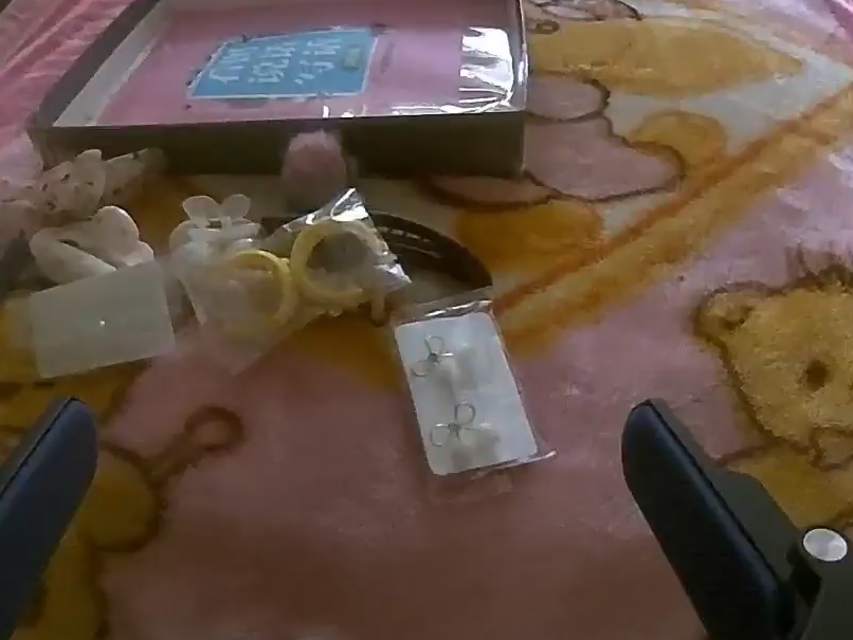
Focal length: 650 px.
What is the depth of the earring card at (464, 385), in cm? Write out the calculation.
Physical size ≈ 4.0 cm
Edges: (410, 402), (512, 371)
Size in the image = sqrt((512 - 410)^2 + (402 - 371)^2) = 107 px
Depth = focal length * physical size / size in the image = 650 * 4.0 / 107 = 24.3 cm
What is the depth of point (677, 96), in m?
0.37
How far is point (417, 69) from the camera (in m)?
0.42
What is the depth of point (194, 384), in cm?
25.5
